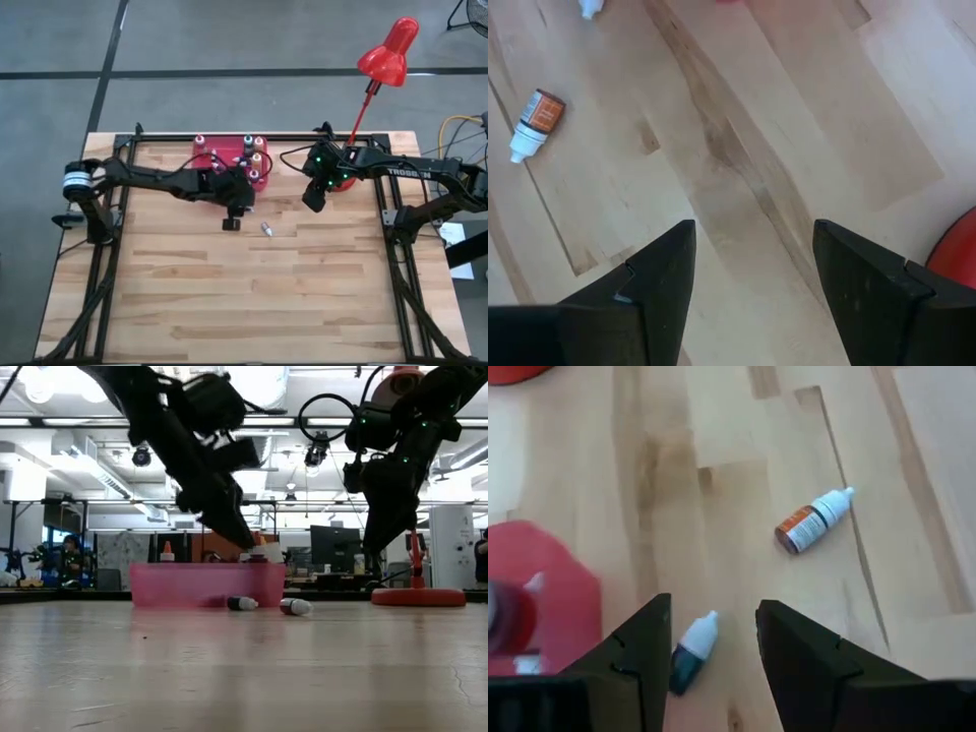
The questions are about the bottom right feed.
The camera sees the white cap at (830, 506) at a depth of 18 centimetres.
In reality, the dark green food coloring bottle at (693, 653) is 2 centimetres wide.
Lengthwise, the dark green food coloring bottle at (693, 653) comes in at around 5 centimetres.
